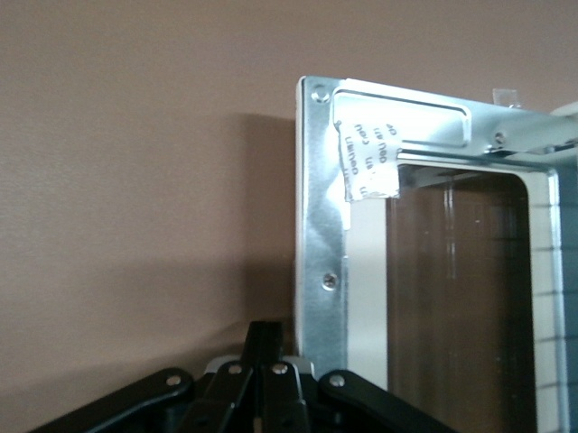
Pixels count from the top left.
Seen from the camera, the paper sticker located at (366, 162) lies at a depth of 14.2 cm.
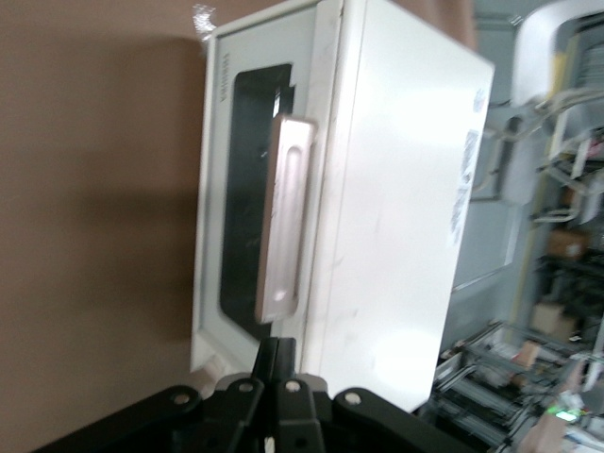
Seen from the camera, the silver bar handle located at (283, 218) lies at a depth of 23.1 cm.
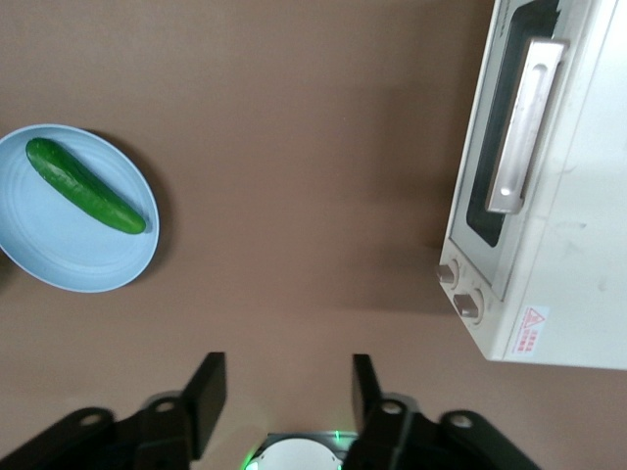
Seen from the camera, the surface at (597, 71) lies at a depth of 26.3 cm.
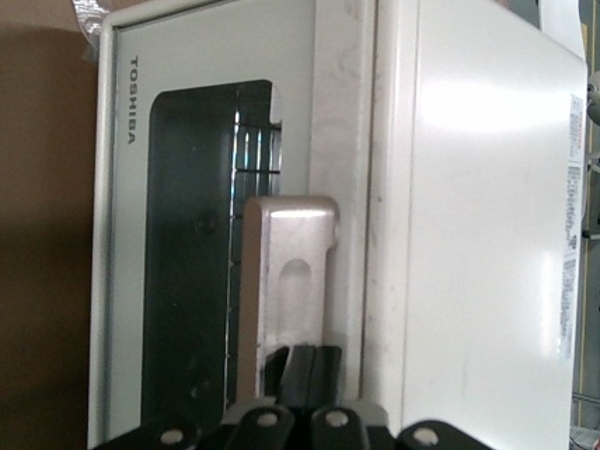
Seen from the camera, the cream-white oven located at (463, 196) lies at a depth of 19.1 cm.
